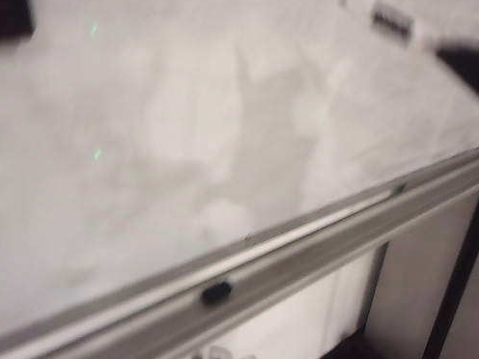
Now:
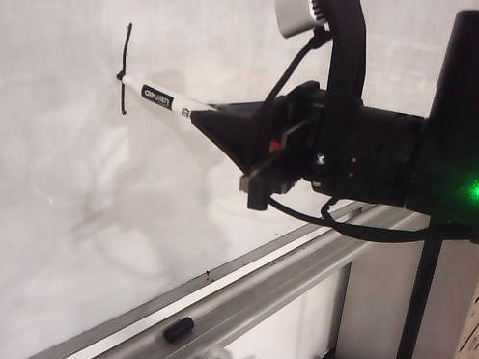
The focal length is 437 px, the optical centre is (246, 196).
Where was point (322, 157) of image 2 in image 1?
moved
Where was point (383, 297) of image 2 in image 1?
[419, 280]
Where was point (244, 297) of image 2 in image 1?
[286, 266]
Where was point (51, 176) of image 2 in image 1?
[105, 125]
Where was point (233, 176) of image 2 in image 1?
[283, 140]
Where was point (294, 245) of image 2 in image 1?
[338, 218]
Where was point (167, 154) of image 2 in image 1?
[220, 112]
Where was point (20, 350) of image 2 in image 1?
[68, 300]
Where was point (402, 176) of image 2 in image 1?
moved
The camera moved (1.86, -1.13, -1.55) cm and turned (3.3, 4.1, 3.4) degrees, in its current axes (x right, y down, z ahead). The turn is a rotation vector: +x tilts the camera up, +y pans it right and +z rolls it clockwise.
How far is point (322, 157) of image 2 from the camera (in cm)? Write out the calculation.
In image 1: it moved, so can't triangulate
Depth ≈ 26.3 cm
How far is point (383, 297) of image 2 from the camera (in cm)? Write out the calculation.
In image 1: (419, 280)
Lens distortion: small
Corrected for the turn = (419, 280) rotated by (-3.3, -4.1, -3.4) degrees = (391, 294)
Disparity in x = 391 − 383 = 8 px, too small to triangulate
Depth ≈ 139.4 cm
